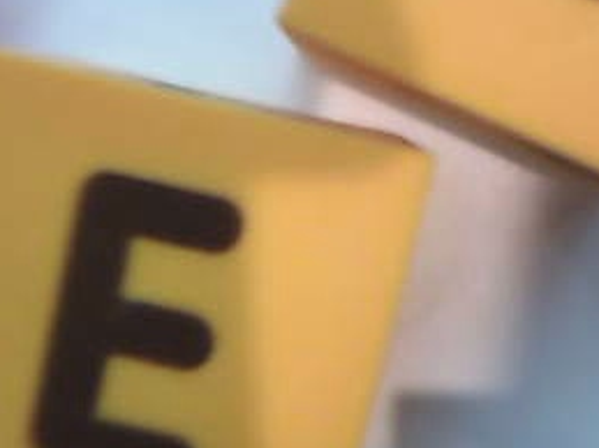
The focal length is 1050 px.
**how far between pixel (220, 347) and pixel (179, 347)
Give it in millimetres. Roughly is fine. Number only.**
4

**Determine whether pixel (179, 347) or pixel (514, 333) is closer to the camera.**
pixel (179, 347)

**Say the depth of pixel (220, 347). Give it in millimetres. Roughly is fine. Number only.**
104

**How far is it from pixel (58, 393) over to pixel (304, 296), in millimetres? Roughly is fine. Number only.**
27

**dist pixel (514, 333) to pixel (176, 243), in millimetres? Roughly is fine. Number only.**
67

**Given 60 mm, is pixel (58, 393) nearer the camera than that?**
no

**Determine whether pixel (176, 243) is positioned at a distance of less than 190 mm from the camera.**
yes

